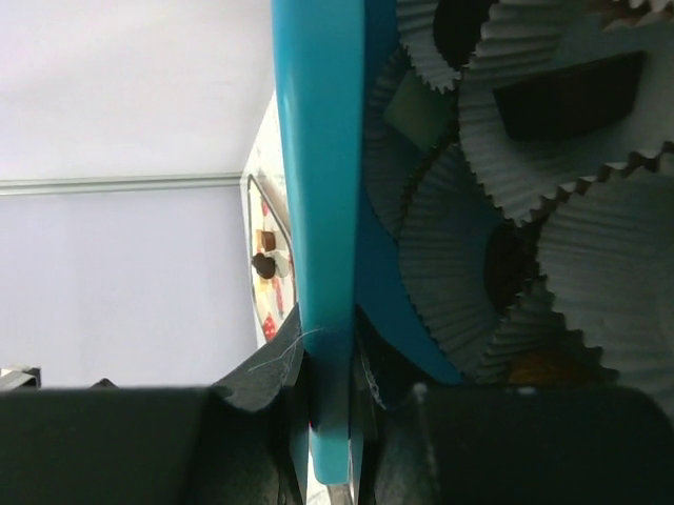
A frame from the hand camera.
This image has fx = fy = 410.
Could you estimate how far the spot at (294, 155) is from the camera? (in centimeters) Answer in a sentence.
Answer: From the viewpoint of this photo, the spot at (294, 155) is 7.9 cm away.
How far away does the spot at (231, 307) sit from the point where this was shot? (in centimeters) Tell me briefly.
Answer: The spot at (231, 307) is at a depth of 102.8 cm.
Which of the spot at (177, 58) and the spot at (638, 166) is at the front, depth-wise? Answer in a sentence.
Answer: When the spot at (177, 58) and the spot at (638, 166) are compared by distance to the camera, the closer is the spot at (638, 166).
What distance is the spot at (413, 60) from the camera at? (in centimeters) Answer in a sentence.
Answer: The spot at (413, 60) lies at roughly 15.7 cm from the camera.
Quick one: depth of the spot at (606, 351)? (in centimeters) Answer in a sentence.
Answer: Measured from the camera, the spot at (606, 351) is 8.9 cm away.
